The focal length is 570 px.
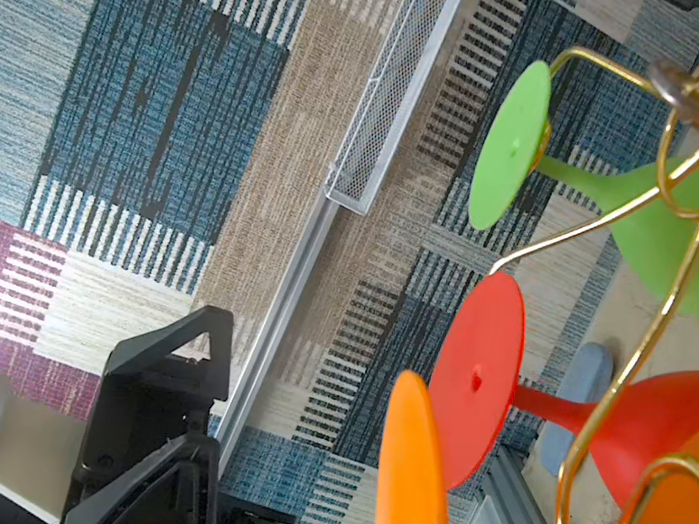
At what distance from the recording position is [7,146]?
750 millimetres

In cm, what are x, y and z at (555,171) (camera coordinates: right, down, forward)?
(9.7, -4.0, 25.3)

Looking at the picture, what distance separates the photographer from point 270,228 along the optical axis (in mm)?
782

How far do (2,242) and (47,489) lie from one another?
551 millimetres

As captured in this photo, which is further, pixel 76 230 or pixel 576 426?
pixel 76 230

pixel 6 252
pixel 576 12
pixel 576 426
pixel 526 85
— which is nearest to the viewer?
pixel 576 426

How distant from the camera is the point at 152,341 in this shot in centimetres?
33.0

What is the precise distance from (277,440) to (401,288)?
27.5cm

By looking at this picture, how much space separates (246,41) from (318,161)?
0.524 ft

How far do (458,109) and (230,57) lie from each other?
0.294 meters

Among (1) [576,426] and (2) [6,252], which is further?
(2) [6,252]

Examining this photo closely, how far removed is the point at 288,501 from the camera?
87.4 centimetres

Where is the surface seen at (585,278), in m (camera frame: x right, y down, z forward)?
(0.357, 0.024, 0.808)

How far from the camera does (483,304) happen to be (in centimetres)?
21.3

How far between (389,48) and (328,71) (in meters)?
0.084

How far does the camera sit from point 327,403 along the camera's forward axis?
0.843 m

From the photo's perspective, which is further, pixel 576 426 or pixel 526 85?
pixel 526 85

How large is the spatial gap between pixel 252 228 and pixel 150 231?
0.408ft

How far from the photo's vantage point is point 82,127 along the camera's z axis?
748mm

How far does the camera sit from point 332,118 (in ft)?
2.468

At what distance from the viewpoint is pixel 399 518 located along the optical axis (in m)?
0.120

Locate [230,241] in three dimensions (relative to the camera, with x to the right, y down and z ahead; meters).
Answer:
(-0.149, -0.025, 0.784)

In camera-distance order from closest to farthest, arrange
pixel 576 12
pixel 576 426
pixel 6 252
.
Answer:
pixel 576 426
pixel 576 12
pixel 6 252
